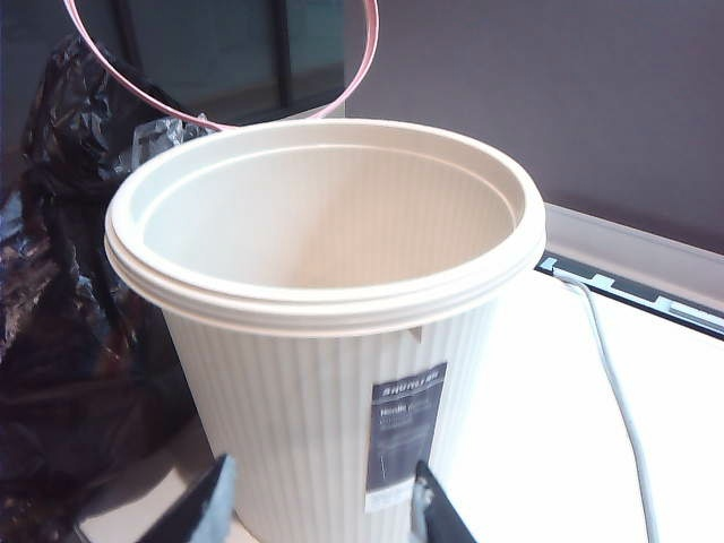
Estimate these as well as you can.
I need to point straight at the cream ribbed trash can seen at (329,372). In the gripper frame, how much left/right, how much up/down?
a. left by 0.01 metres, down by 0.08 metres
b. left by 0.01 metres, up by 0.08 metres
a. left by 0.01 metres, down by 0.08 metres
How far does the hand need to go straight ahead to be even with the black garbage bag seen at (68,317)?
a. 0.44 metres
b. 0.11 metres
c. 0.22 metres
c. 0.22 metres
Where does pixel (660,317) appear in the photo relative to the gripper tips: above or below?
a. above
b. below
a. above
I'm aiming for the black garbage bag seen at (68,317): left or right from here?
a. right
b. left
b. left
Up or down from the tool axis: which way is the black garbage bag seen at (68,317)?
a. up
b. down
b. down
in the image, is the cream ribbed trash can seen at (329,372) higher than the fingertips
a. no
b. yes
b. yes
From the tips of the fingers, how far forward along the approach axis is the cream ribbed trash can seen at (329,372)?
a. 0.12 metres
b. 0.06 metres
a. 0.12 metres
